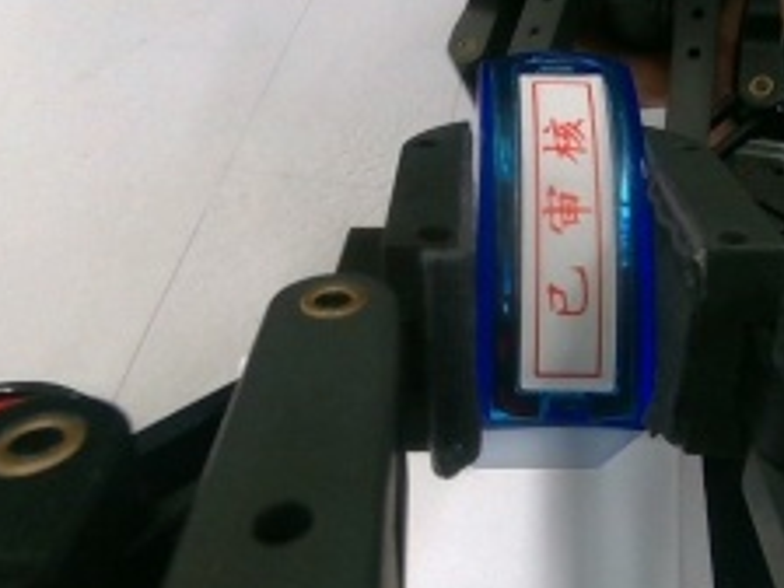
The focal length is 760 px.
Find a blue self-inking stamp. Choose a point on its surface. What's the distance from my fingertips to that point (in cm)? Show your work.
Where the fingertips would meet: pixel (530, 229), depth ≈ 10.8 cm
Blue self-inking stamp: pixel (565, 292), depth ≈ 9.7 cm
Forward = object depth - fingertip depth = 9.7 - 10.8 = -1.1 cm
Right of the fingertips ≈ 0.4 cm
Down from the fingertips ≈ 0.8 cm
Straight-line distance = sqrt(forward^2 + right^2 + down^2) = sqrt((-1.1)^2 + 0.4^2 + 0.8^2) = 1.4 cm
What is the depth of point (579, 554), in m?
0.234
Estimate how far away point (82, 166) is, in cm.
32.1
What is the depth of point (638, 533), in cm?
24.1
